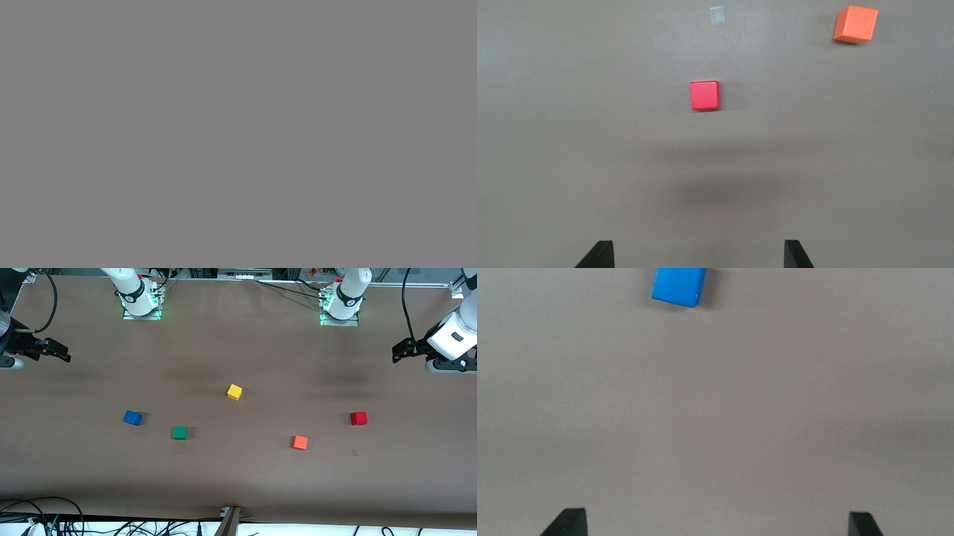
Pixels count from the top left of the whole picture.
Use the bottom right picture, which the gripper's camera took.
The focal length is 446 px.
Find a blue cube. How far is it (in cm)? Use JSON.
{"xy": [679, 282], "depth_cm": 49.3}
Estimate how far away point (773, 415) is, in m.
0.569
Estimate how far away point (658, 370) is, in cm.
55.9
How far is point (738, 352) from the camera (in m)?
0.554
